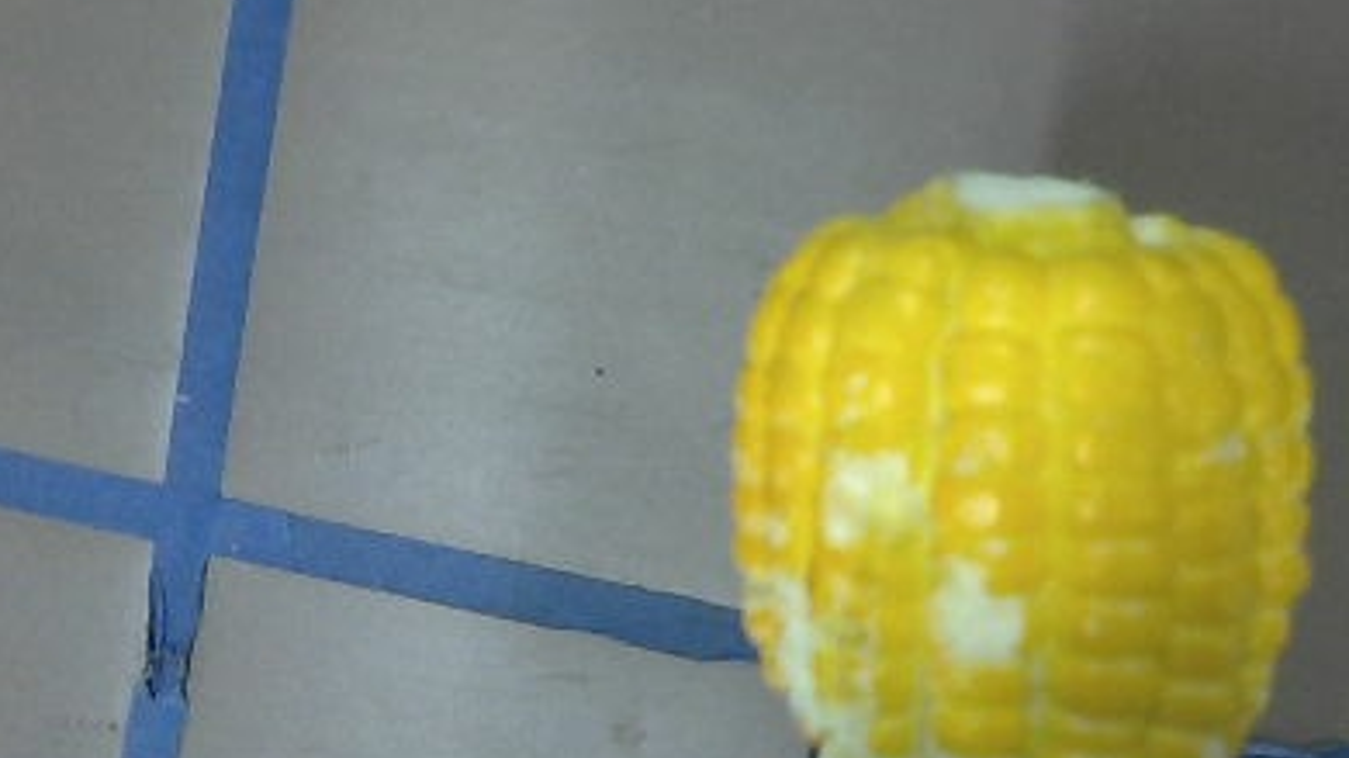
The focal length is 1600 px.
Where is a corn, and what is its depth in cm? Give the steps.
Location: (1025, 462)
Edge pixels: (745, 614), (1288, 614)
Span in pixels = 1288 - 745 = 543 px
Physical span ~ 4.6 cm
Distance = focal length * physical span / span in pixels = 1600 * 4.6 / 543 = 13.6 cm
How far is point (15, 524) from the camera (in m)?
0.27
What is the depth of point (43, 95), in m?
0.26
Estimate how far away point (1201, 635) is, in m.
0.13
